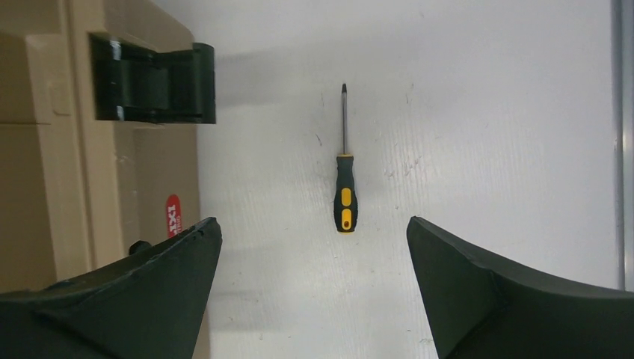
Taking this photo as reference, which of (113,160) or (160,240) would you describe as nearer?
(113,160)

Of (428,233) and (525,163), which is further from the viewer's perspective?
(525,163)

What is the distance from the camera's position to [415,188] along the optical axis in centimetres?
34.5

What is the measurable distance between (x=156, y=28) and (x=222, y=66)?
3.89 inches

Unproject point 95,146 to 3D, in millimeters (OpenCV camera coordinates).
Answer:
(-134, -21, 193)

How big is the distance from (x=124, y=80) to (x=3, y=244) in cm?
27.8

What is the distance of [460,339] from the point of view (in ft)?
0.309

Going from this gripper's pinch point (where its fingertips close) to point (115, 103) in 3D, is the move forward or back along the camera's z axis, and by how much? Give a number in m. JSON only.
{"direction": "forward", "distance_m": 0.048}

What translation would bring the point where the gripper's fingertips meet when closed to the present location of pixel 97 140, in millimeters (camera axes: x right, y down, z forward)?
(-131, -43, 43)

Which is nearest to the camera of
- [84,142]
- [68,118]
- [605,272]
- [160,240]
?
[84,142]

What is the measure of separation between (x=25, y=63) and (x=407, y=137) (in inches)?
16.72

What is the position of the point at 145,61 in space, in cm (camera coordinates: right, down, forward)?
(-11.7, -8.2, 21.7)

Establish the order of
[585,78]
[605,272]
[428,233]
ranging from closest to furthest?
[428,233] < [585,78] < [605,272]

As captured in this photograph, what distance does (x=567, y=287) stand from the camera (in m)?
0.067

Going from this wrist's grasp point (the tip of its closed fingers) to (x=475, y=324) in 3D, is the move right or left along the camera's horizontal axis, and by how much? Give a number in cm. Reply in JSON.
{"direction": "right", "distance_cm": 4.3}

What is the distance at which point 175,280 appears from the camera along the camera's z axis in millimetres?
100

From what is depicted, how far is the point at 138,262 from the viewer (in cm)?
9.0

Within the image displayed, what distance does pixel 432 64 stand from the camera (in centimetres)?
32.3

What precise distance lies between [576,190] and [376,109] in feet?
0.725

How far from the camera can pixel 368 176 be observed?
348 millimetres

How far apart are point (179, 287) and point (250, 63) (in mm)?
289

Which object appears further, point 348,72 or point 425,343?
point 425,343

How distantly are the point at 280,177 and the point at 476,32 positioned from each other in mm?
247

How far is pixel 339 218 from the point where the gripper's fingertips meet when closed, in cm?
18.9

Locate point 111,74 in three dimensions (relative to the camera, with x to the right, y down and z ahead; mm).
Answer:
(-126, -66, 196)

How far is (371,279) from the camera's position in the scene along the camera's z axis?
36.7 centimetres

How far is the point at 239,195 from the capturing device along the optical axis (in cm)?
36.7
